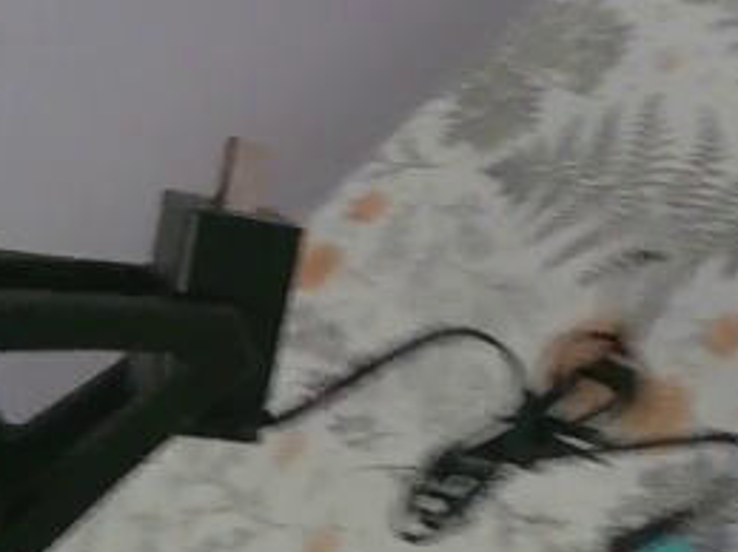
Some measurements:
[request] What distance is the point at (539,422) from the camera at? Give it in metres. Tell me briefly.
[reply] Roughly 0.468 m.
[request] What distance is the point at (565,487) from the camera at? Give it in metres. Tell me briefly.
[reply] Roughly 0.444 m.
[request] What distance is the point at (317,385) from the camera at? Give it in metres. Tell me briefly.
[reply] Roughly 0.555 m.
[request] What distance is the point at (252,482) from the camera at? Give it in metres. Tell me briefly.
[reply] Roughly 0.541 m.
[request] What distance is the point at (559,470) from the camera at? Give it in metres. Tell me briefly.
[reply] Roughly 0.450 m.
